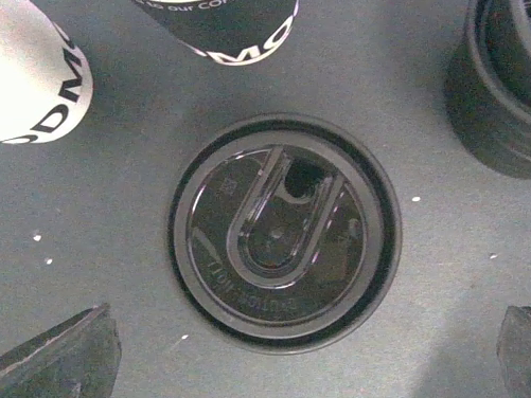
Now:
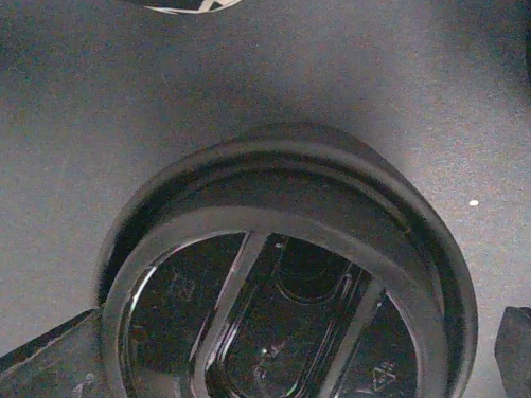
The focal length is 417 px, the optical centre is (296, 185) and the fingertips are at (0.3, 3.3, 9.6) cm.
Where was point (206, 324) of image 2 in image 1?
[241, 207]
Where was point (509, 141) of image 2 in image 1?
[437, 156]
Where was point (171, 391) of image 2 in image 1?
[214, 253]
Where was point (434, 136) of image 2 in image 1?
[385, 150]
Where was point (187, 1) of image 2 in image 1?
[233, 47]
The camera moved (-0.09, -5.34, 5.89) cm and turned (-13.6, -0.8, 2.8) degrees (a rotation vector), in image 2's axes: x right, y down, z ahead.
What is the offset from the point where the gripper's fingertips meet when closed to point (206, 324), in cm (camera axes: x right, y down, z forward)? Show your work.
In image 1: (241, 207)
Lens distortion: small
Without the rotation = (241, 207) rotated by (13.6, 0.8, -2.8) degrees = (245, 110)
Disparity in y = 110 − 324 = -214 px
Pixels from centre = 110 − 185 = -75 px
Depth = (focal length × move down − pixels from centre × move ahead) ÷ disparity = (417 × (-5.34) − (-75) × 5.89) ÷ (-214) = (-2226.78 − (-441.75)) ÷ (-214) = -1785.03 ÷ (-214) = 8.3 cm
Right of the camera = (x − centre x) × depth ÷ focal length = (206 − 296) × 8.3 ÷ 417 = -1.8 cm
Down from the camera = (y − centre y) × depth ÷ focal length = (324 − 185) × 8.3 ÷ 417 = 2.8 cm
Offset = (right, down, depth) − fingertips = (-1.8, 2.8, 8.3) − (0.3, 3.3, 9.6) = (-2.1, -0.5, -1.3) cm
Would the fingertips close on that exact spot? maybe
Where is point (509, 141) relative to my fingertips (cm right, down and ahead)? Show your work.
In image 1: (437, 156)
Lens distortion: small
Without the rotation = (437, 156) rotated by (13.6, 0.8, -2.8) degrees = (446, 45)
Disparity in y = 45 − 141 = -96 px
Pixels from centre = 45 − 185 = -140 px
Depth = (focal length × move down − pixels from centre × move ahead) ÷ disparity = (417 × (-5.34) − (-140) × 5.89) ÷ (-96) = (-2226.78 − (-824.6)) ÷ (-96) = -1402.18 ÷ (-96) = 14.6 cm
Right of the camera = (x − centre x) × depth ÷ focal length = (509 − 296) × 14.6 ÷ 417 = 7.5 cm
Down from the camera = (y − centre y) × depth ÷ focal length = (141 − 185) × 14.6 ÷ 417 = -1.5 cm
Offset = (right, down, depth) − fingertips = (7.5, -1.5, 14.6) − (0.3, 3.3, 9.6) = (7.2, -4.8, 5.0) cm
Would the fingertips close on that exact spot? no
